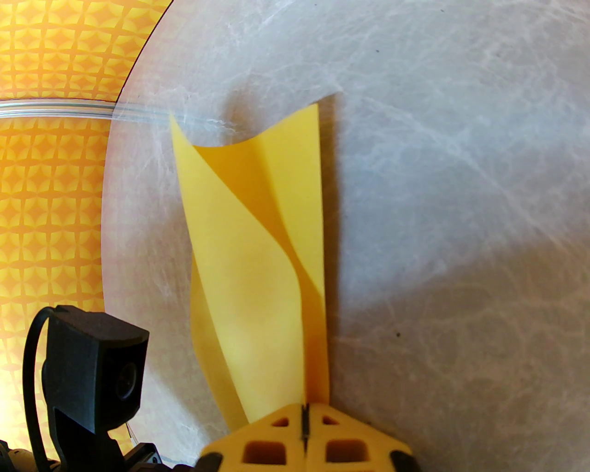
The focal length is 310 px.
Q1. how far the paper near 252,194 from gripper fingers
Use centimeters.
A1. 7.2 centimeters.

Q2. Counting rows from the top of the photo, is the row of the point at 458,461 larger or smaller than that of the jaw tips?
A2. Larger.

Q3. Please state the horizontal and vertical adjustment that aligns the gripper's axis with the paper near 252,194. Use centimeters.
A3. 1.8 centimeters left; 5.6 centimeters up.

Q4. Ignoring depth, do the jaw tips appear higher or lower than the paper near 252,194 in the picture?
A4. Lower.

